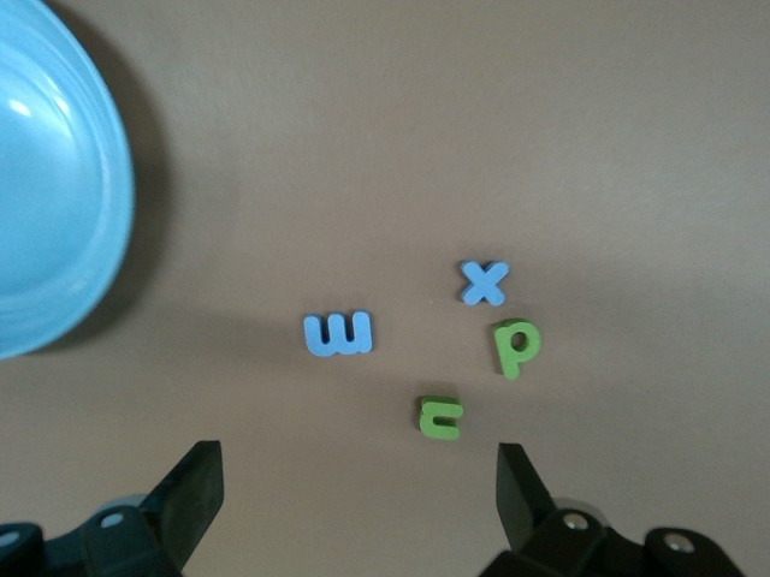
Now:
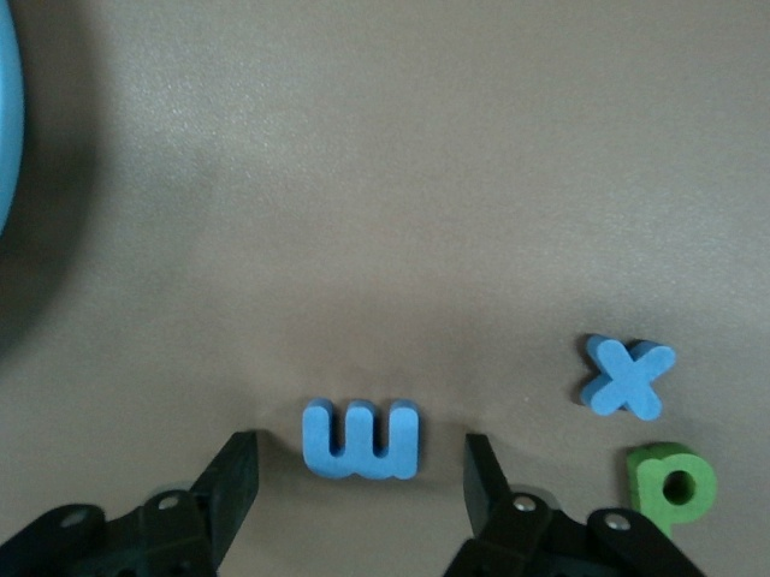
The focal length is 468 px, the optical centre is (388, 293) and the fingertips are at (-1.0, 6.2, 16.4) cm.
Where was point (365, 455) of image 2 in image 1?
[341, 341]
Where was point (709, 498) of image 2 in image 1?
[537, 346]
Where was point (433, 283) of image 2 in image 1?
[369, 240]
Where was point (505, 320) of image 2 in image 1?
[413, 257]
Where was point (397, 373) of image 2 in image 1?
[355, 294]
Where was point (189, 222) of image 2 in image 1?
[226, 220]
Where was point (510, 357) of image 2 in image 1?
[418, 278]
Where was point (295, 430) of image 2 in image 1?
[300, 332]
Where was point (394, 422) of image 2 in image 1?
[355, 321]
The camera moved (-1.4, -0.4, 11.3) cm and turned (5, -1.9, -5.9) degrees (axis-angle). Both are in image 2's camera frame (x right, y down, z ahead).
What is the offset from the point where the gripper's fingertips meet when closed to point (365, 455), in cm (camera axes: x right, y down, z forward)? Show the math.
Match in image 1: (341, 341)
Lens distortion: small
Corrected for the turn = (341, 341) rotated by (-5, 1.9, 5.9) degrees = (349, 378)
Parallax in y = 378 - 455 = -77 px
Pixels from centre = 378 - 293 = 85 px
Depth = (focal length * move down - pixels from centre * move ahead) / parallax = (468 * (-0.4) - 85 * 11.3) / (-77) = (-187.2 - 960.5) / (-77) = -1147.7 / (-77) = 14.9 cm
Right of the camera = (x - centre x) * depth / focal length = (365 - 388) * 14.9 / 468 = -0.7 cm
Down from the camera = (y - centre y) * depth / focal length = (455 - 293) * 14.9 / 468 = 5.2 cm
Offset = (right, down, depth) - fingertips = (-0.7, 5.2, 14.9) - (-1.0, 6.2, 16.4) = (0.3, -1.0, -1.5) cm
If I closed now, would that point be between the fingertips? maybe
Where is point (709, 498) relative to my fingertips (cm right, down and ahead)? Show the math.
Match in image 1: (537, 346)
Lens distortion: small
Corrected for the turn = (537, 346) rotated by (-5, 1.9, 5.9) degrees = (548, 405)
Parallax in x = 548 - 709 = -161 px
Pixels from centre = 548 - 388 = 160 px
Depth = (focal length * move right - pixels from centre * move ahead) / parallax = (468 * (-1.4) - 160 * 11.3) / (-161) = (-655.2 - 1808) / (-161) = -2463.2 / (-161) = 15.3 cm
Right of the camera = (x - centre x) * depth / focal length = (709 - 388) * 15.3 / 468 = 10.5 cm
Down from the camera = (y - centre y) * depth / focal length = (498 - 293) * 15.3 / 468 = 6.7 cm
Offset = (right, down, depth) - fingertips = (10.5, 6.7, 15.3) - (-1.0, 6.2, 16.4) = (11.5, 0.5, -1.1) cm
If I closed now, would that point be between the fingertips? no
